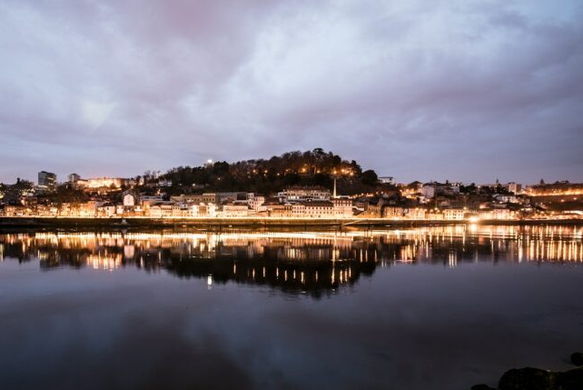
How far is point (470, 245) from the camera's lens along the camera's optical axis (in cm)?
4482

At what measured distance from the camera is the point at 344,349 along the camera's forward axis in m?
10.5

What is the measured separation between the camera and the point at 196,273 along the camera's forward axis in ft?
73.7

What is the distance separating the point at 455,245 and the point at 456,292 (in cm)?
2708

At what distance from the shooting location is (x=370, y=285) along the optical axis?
20.3 m

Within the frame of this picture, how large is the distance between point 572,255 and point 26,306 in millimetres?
37110

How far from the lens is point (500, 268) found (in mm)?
27173

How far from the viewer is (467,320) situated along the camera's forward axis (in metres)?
14.1

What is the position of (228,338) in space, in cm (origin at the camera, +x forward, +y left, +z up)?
(1093, 164, -374)

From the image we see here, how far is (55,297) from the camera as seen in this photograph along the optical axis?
15365mm

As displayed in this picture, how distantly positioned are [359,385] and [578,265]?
26.0 meters

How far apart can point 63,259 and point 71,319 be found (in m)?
17.6

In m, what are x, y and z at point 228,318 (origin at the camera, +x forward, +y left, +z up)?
(13.04, 1.95, -3.83)

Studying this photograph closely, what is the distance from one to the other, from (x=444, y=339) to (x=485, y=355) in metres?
1.34

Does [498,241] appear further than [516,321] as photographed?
Yes

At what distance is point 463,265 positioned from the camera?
2862 centimetres

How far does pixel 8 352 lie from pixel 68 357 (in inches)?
63.0

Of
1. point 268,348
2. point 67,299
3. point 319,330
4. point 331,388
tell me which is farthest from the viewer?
point 67,299

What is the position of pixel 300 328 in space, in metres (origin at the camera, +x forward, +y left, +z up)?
(12.25, -0.22, -3.82)

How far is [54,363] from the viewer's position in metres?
8.60

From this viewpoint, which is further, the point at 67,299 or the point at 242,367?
the point at 67,299

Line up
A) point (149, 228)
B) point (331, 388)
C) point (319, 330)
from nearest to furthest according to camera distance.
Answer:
1. point (331, 388)
2. point (319, 330)
3. point (149, 228)

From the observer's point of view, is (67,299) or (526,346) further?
(67,299)
